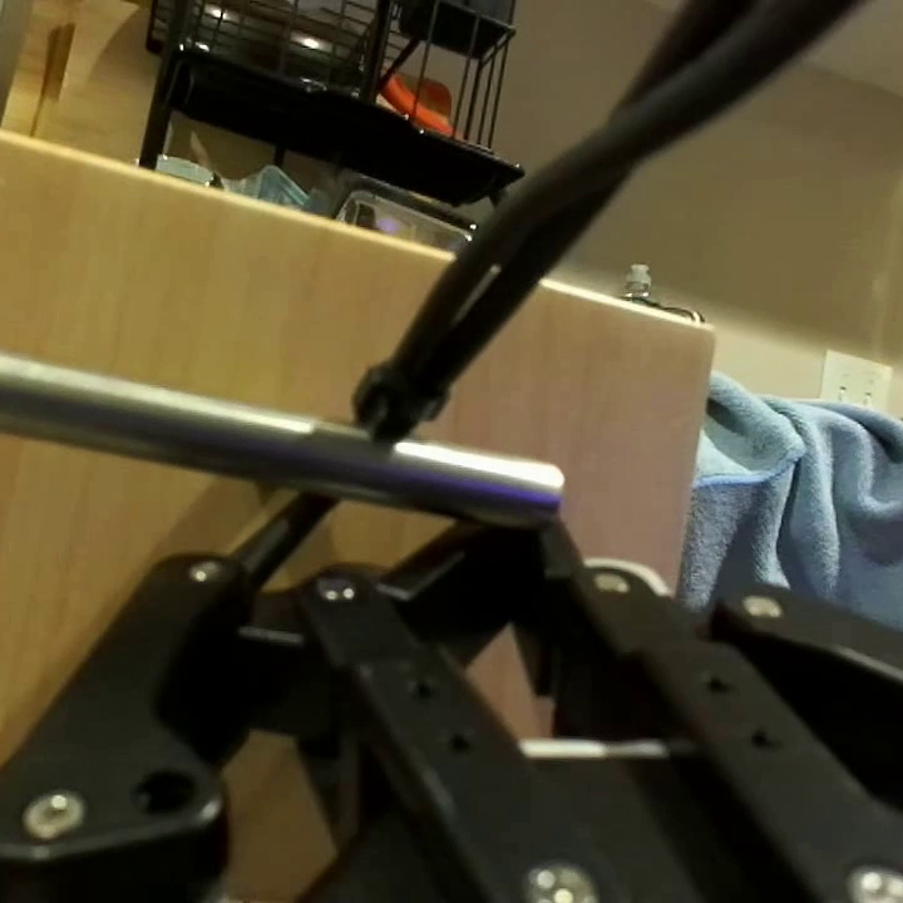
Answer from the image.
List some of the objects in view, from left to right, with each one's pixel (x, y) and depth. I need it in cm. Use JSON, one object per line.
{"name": "clear plastic container", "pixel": [365, 208], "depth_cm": 61.2}
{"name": "white power outlet", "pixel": [866, 383], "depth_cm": 134.1}

